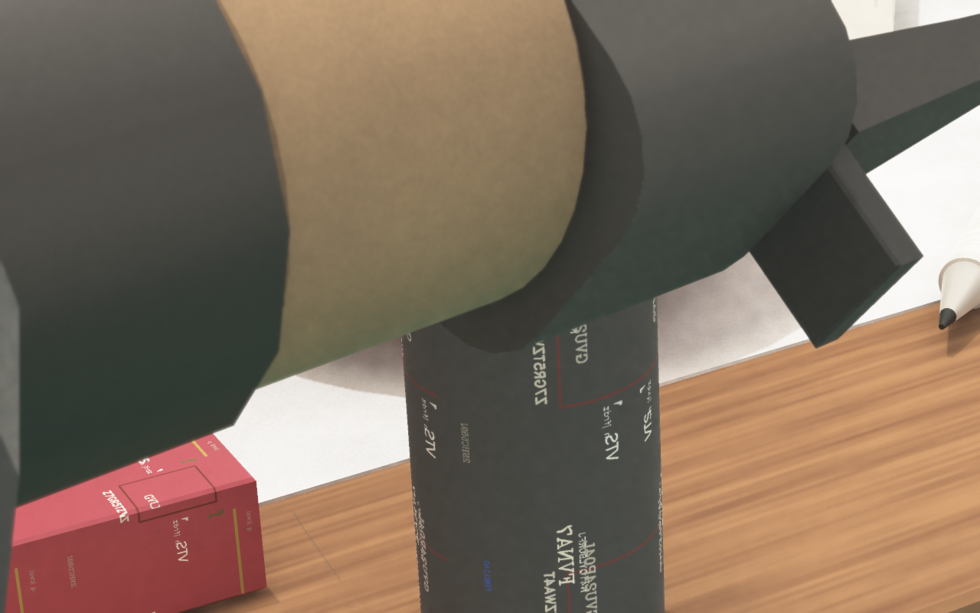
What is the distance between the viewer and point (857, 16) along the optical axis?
90.7 centimetres

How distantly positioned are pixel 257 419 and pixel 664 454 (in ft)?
0.354

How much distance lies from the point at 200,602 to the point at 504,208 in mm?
277

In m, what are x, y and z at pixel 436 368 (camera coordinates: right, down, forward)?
(-0.011, 0.012, 0.516)

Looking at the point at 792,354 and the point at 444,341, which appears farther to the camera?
the point at 792,354

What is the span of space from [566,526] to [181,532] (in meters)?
0.100

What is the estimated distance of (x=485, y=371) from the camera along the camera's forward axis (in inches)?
20.07

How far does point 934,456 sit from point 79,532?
0.699 ft

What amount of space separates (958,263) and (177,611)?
0.813ft

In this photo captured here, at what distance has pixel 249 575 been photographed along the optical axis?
587 millimetres

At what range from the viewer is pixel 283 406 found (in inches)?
26.66

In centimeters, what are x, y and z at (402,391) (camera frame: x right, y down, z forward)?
(-2.3, 2.2, 68.2)

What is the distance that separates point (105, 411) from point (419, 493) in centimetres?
25.1

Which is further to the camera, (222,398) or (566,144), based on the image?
(566,144)

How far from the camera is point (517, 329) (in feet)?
1.176

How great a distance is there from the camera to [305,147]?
30.2 cm

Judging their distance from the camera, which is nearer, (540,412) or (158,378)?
(158,378)

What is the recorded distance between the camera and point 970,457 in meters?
0.634

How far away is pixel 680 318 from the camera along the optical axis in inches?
28.15

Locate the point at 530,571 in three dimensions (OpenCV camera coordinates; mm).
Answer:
(8, 54, 527)

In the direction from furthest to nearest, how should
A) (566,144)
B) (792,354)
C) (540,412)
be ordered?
(792,354), (540,412), (566,144)

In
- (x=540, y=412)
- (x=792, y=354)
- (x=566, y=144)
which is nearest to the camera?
(x=566, y=144)

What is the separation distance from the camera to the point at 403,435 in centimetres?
65.8
